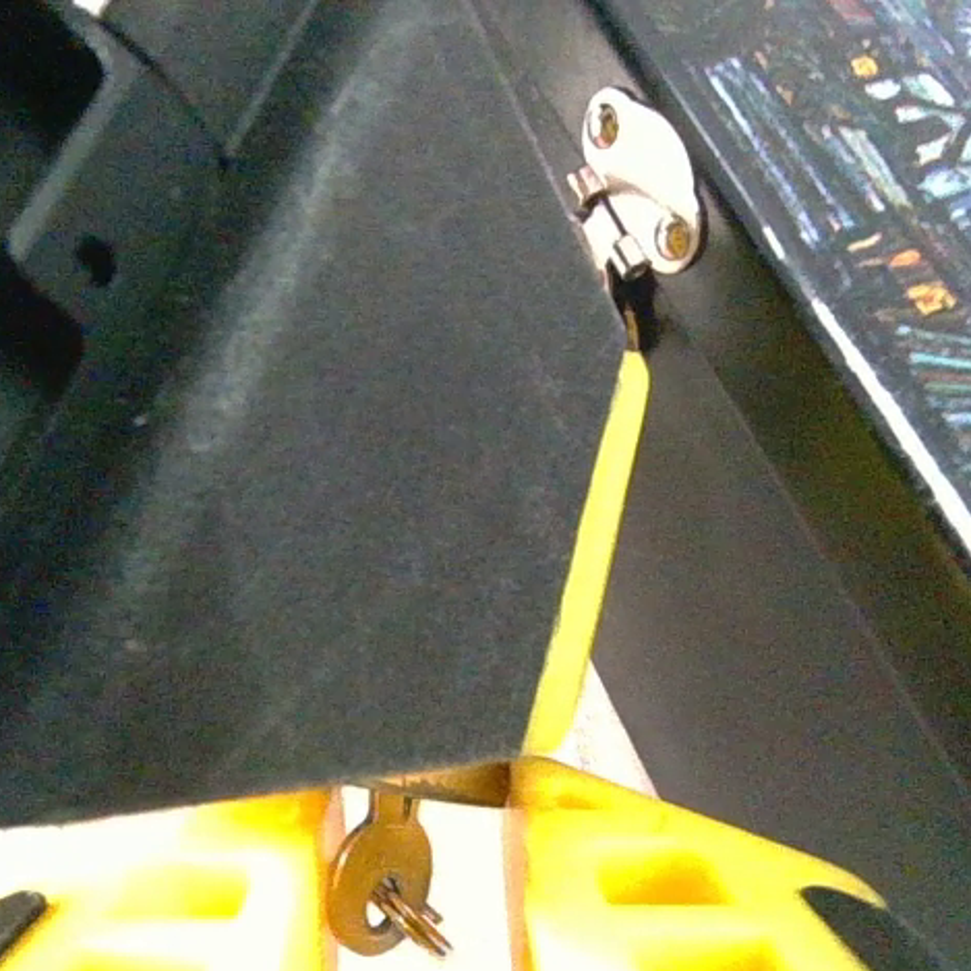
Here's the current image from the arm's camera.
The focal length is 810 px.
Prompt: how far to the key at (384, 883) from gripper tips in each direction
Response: left 0.4 cm, down 0.3 cm, back 0.8 cm

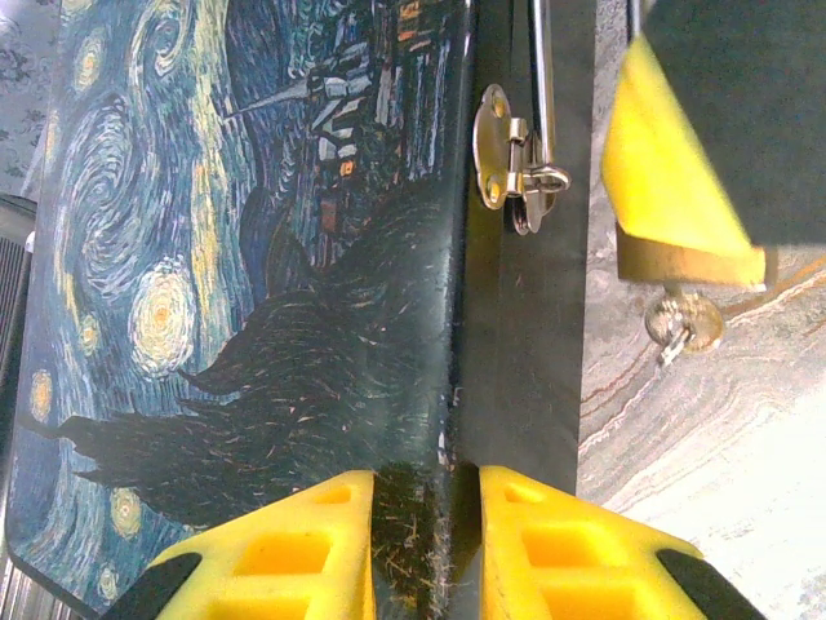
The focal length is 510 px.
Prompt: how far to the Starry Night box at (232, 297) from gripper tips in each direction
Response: left 4.5 cm, up 2.4 cm, forward 3.8 cm

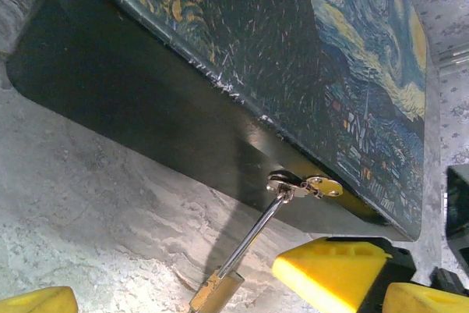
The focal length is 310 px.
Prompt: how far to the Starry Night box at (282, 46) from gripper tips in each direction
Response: right 1.9 cm, up 7.0 cm, forward 5.1 cm

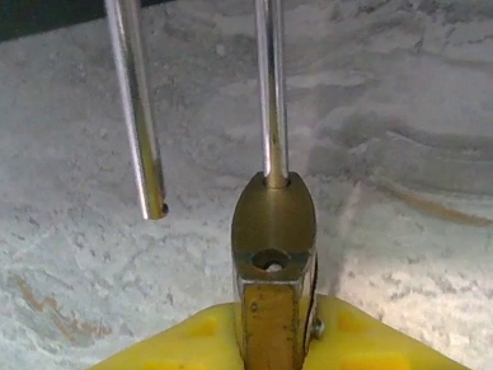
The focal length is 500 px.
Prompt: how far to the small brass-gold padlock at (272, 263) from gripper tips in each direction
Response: right 0.0 cm, up 2.5 cm, back 1.0 cm

